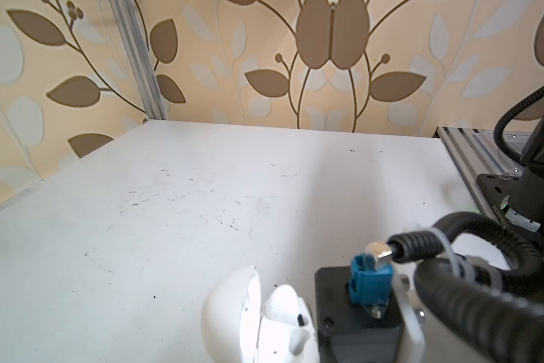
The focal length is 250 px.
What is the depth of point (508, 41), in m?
0.469
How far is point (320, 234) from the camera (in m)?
0.320
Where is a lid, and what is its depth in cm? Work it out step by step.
Pixel: (231, 305)
Edges: (201, 314), (259, 323)
Size in pixels = √((259 − 201)² + (323 − 314)²) = 59 px
Real size ≈ 2.0 cm
Depth = focal length × real size ÷ size in pixels = 250 × 2.0 ÷ 59 = 8.5 cm
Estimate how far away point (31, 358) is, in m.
0.217
